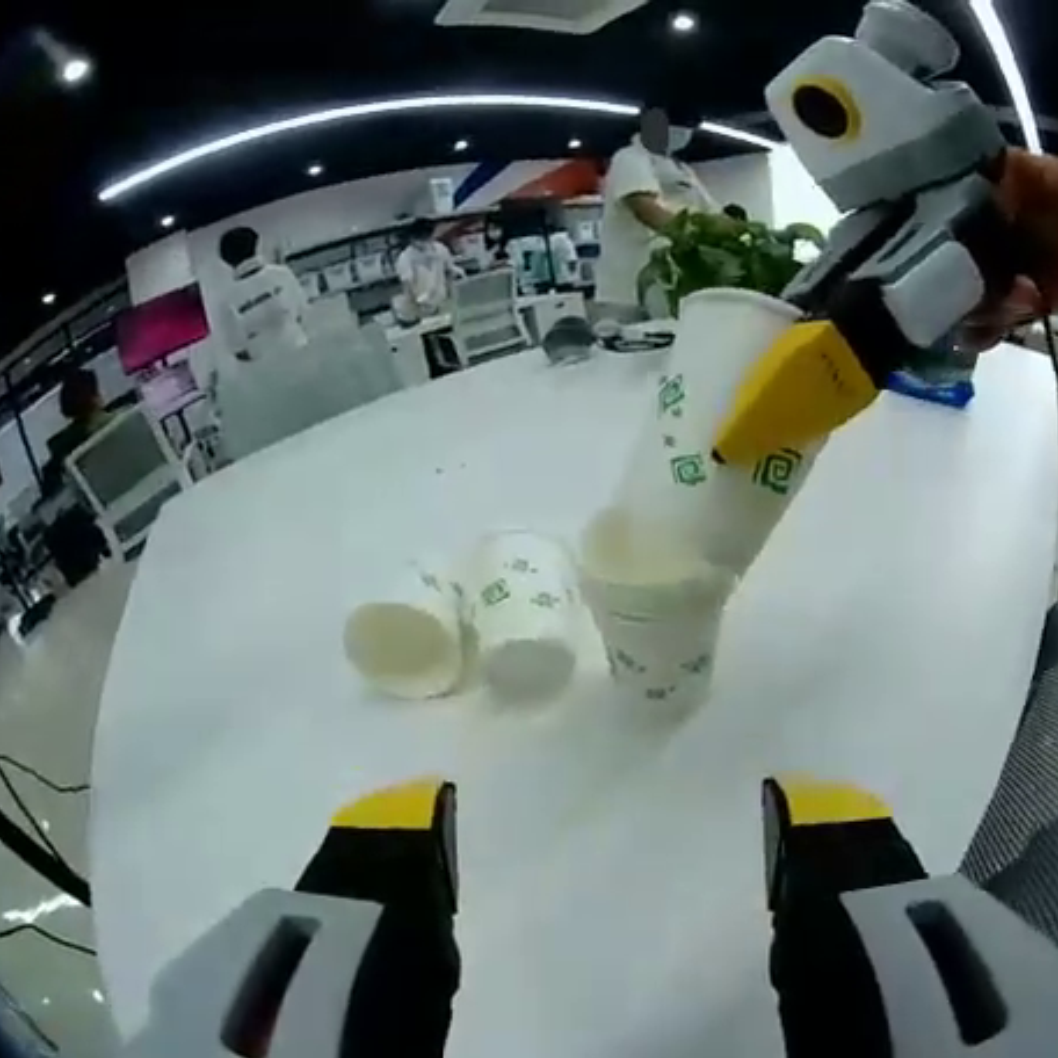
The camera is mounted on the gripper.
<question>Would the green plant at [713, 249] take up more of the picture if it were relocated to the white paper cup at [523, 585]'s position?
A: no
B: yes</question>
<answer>B</answer>
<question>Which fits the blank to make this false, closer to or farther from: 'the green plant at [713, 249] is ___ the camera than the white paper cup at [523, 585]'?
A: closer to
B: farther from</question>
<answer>A</answer>
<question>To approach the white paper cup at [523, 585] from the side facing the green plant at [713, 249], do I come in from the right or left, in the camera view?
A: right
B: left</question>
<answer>A</answer>
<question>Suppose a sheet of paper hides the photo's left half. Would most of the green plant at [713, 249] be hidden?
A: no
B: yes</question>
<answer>A</answer>
